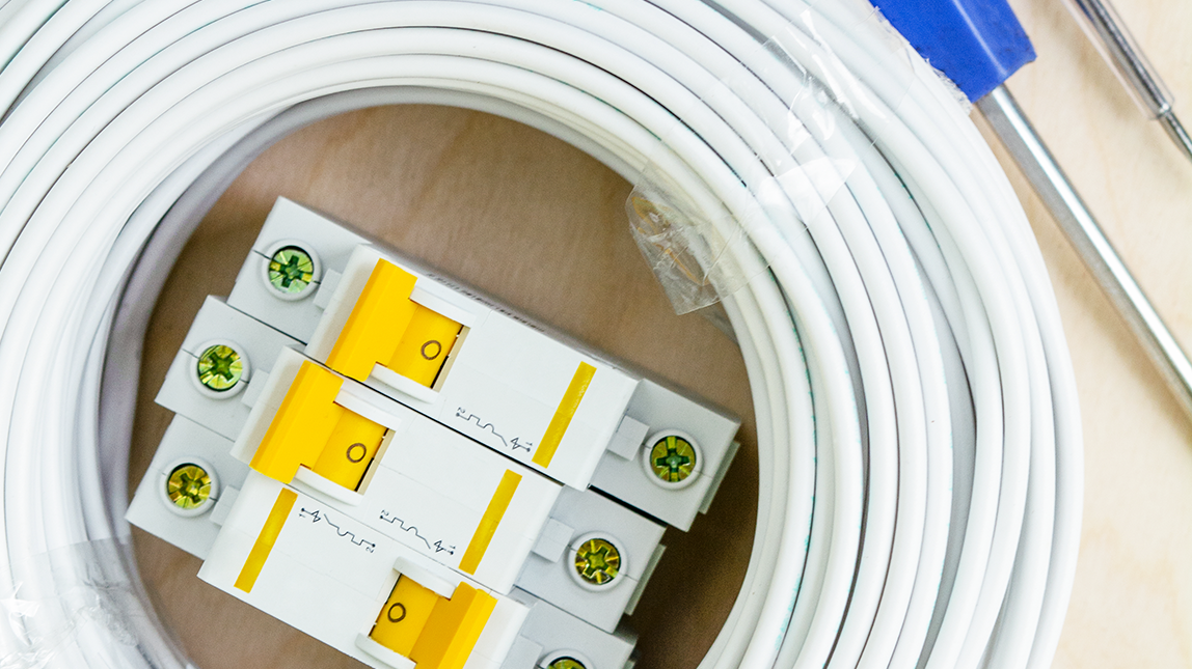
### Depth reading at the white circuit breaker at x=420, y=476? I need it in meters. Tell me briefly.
The white circuit breaker at x=420, y=476 sits about 0.307 meters away.

